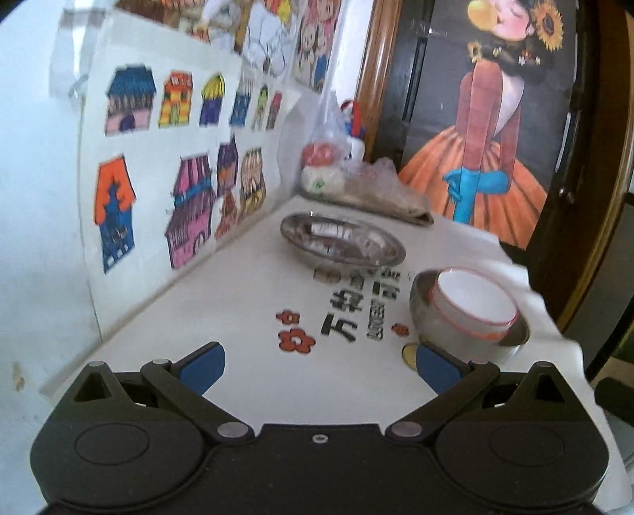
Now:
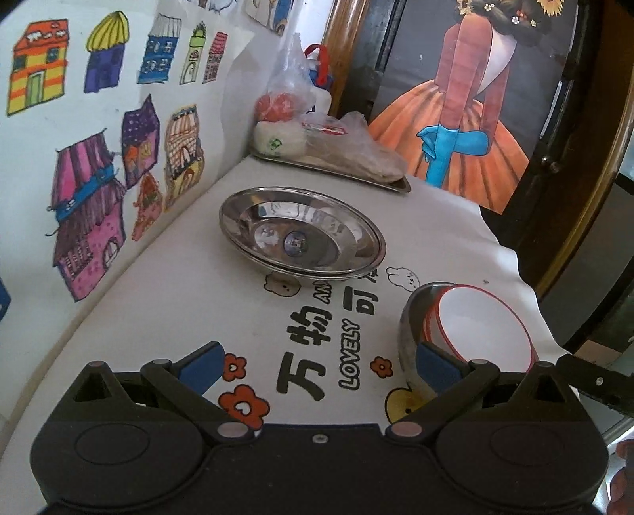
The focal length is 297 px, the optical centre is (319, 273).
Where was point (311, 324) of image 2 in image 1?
[348, 300]
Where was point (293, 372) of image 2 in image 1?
[334, 325]
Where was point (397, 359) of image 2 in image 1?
[412, 324]
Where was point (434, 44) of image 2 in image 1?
[451, 93]
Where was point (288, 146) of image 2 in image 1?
[330, 186]
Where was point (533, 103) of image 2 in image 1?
[545, 139]
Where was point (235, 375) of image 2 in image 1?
[292, 321]
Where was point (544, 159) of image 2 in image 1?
[561, 191]
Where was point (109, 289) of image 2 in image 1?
[196, 268]
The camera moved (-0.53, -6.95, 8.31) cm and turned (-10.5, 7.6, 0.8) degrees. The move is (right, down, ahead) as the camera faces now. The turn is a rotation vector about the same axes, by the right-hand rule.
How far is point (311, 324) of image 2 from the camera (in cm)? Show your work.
Match in image 1: (348, 300)
Lens distortion: small
With the camera's turn undone = (348, 300) rotated by (10.5, -7.6, -0.8) degrees = (308, 245)
Disparity in y = 245 - 324 = -79 px
Pixels from centre = 245 - 273 = -28 px
Depth = (focal length · move down - pixels from centre · move ahead) / disparity = (297 · (-6.95) - (-28) · 8.31) / (-79) = (-2064.15 - (-232.68)) / (-79) = -1831.47 / (-79) = 23.2 cm
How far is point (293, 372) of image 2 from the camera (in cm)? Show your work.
Match in image 1: (334, 325)
Lens distortion: small
With the camera's turn undone = (334, 325) rotated by (10.5, -7.6, -0.8) degrees = (295, 270)
Disparity in y = 270 - 372 = -102 px
Pixels from centre = 270 - 273 = -3 px
Depth = (focal length · move down - pixels from centre · move ahead) / disparity = (297 · (-6.95) - (-3) · 8.31) / (-102) = (-2064.15 - (-24.93)) / (-102) = -2039.22 / (-102) = 20.0 cm
